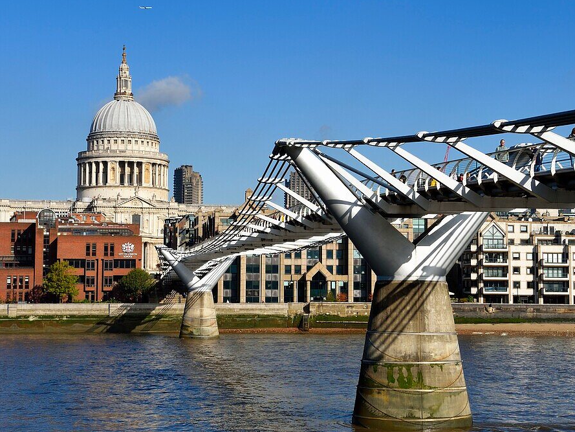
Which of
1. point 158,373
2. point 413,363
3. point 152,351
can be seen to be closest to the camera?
point 413,363

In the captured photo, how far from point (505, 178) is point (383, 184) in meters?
5.73

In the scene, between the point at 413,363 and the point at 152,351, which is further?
the point at 152,351

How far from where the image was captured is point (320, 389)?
145ft

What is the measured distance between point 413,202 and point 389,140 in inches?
142

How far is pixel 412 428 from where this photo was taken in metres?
31.9

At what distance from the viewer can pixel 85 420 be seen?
37209mm

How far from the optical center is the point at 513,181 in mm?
24740

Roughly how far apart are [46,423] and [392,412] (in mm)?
11965

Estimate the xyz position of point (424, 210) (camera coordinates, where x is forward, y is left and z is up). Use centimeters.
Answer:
(3187, -404, 15)

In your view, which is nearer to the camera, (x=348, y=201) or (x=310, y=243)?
(x=348, y=201)

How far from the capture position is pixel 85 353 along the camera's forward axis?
213 ft

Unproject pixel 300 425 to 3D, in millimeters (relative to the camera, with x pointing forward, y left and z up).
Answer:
(34690, -415, -6684)

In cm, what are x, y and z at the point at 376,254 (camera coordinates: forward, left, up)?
(3311, -273, -117)

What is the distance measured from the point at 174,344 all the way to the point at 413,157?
50.4 meters

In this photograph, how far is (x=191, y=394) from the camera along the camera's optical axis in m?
44.2

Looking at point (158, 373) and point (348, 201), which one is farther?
point (158, 373)

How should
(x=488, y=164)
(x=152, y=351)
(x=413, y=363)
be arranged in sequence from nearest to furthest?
1. (x=488, y=164)
2. (x=413, y=363)
3. (x=152, y=351)

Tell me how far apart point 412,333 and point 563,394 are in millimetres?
13993

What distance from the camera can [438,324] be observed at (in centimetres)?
3245

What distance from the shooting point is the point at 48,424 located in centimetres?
3626

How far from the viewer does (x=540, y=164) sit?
25.4 metres

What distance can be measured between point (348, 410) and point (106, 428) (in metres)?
8.23
